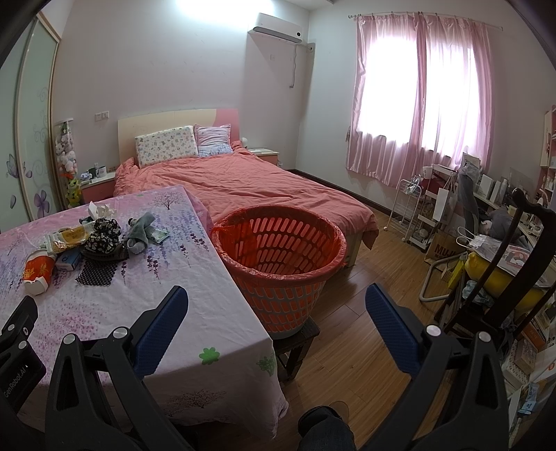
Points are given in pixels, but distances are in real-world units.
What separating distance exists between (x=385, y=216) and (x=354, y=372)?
76.53 inches

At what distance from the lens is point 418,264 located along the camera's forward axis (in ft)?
4.984

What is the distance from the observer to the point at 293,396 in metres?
0.679

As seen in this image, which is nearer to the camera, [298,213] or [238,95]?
[298,213]

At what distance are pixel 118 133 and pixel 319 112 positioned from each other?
264.1 centimetres

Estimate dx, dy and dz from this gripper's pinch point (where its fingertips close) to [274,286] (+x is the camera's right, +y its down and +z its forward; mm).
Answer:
(-7, 59, 202)

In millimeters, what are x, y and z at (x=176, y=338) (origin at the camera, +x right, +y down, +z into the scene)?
(-117, 130, 205)

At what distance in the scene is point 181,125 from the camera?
2054 mm

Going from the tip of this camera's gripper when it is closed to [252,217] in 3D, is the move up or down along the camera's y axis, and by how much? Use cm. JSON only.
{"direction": "up", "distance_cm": 6.0}

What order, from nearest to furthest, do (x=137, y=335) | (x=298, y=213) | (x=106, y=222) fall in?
1. (x=137, y=335)
2. (x=106, y=222)
3. (x=298, y=213)

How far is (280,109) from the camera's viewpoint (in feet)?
9.258

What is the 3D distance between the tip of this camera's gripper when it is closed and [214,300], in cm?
17.3

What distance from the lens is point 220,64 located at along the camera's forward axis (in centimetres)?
202.4

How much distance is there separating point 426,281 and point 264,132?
2678 mm

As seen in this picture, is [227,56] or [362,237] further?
[227,56]

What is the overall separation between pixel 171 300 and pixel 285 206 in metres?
0.475

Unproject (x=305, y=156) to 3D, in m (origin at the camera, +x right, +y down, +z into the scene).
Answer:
(0.432, -1.093, 3.224)

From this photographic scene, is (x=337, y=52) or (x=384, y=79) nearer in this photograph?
(x=384, y=79)

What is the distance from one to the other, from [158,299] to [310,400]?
0.799m

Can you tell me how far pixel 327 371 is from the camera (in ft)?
2.579

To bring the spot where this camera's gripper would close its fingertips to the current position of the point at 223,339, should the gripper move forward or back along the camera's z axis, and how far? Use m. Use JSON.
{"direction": "forward", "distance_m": 0.086}

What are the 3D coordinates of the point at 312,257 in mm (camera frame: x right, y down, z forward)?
(91, 83, 557)

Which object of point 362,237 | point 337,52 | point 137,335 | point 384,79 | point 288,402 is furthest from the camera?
point 337,52

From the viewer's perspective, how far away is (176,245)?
360 mm

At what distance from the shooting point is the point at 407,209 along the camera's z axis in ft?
6.740

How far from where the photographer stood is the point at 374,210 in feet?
8.020

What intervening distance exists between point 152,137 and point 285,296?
2.227 meters
